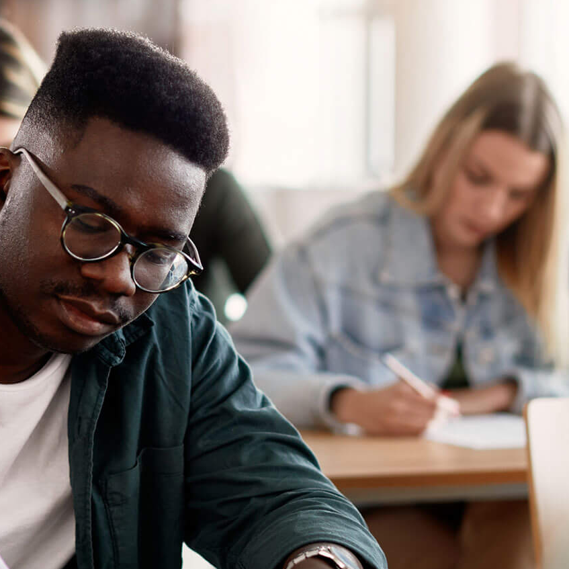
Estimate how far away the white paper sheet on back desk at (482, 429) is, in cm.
224.2
